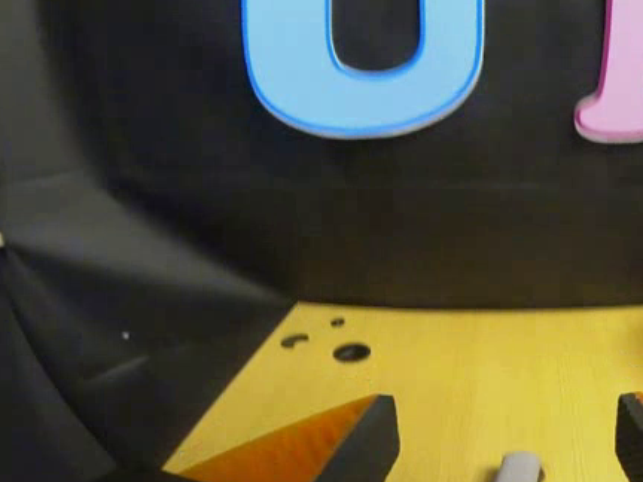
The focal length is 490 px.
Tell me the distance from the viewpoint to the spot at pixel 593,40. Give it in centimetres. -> 38.4 cm
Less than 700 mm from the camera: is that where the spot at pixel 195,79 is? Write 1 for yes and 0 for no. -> 1
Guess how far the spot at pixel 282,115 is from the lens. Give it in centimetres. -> 52.6 cm
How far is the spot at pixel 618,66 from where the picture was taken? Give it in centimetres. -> 38.5 cm
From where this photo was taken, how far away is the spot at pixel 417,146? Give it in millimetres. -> 515 mm
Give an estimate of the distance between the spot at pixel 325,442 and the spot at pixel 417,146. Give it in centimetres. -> 44.6 cm
